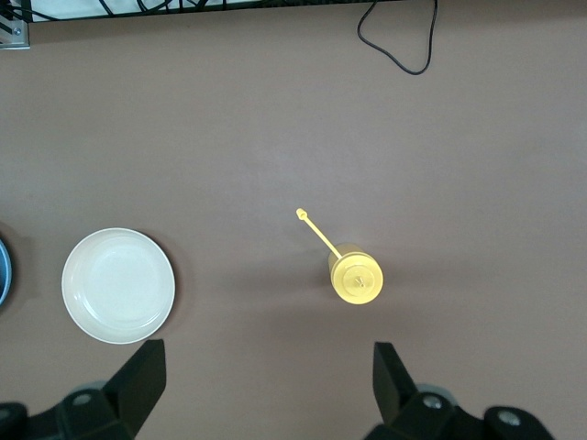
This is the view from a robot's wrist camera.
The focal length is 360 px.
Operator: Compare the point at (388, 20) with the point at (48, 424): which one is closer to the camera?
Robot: point at (48, 424)
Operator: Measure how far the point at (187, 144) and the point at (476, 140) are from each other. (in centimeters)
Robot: 48.5
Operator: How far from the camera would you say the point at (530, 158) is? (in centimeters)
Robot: 57.8
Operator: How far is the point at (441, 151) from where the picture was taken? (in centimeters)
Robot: 58.6
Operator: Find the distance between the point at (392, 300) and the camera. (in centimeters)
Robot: 59.6
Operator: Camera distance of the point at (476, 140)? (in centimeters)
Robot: 58.2
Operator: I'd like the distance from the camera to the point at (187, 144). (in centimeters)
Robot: 60.8
